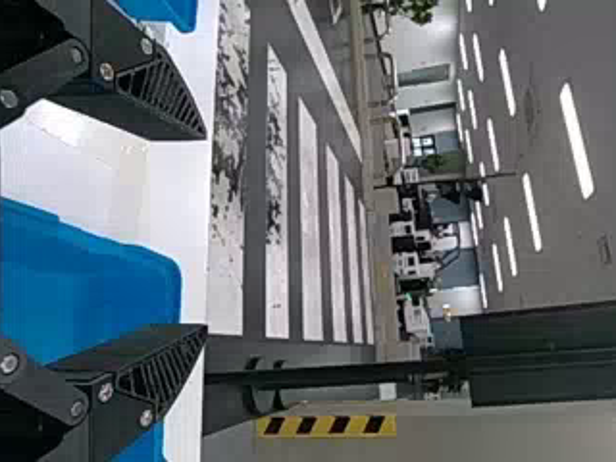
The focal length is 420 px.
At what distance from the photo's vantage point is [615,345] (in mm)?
1319

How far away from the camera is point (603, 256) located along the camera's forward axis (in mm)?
3487

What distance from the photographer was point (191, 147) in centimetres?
67.4

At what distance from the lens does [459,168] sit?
22.716 ft

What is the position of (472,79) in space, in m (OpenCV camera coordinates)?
(2.803, -2.578, 6.846)

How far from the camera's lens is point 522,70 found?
535.8 centimetres

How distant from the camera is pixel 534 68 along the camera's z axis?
16.323 feet

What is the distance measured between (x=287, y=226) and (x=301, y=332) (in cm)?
83.2

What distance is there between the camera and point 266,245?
9.268ft

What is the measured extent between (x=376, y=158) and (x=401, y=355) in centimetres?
335.2

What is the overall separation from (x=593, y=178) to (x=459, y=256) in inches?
149.48

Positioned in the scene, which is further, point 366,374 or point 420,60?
point 420,60

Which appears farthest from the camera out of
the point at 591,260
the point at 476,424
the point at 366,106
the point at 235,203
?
the point at 366,106

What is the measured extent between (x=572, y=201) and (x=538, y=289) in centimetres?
158.3

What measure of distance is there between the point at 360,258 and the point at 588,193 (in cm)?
309.7

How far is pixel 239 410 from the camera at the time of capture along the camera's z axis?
2226mm

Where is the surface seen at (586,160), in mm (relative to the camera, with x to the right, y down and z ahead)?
(2654, -673, 3729)

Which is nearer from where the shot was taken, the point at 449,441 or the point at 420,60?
the point at 449,441

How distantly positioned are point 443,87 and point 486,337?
6497 mm

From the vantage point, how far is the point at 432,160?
7.071 metres

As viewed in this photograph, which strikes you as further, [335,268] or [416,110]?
[416,110]

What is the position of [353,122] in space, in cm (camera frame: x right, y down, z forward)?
(73.1, -173.4, 661.2)

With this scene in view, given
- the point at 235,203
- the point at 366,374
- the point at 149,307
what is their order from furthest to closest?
the point at 235,203 → the point at 366,374 → the point at 149,307
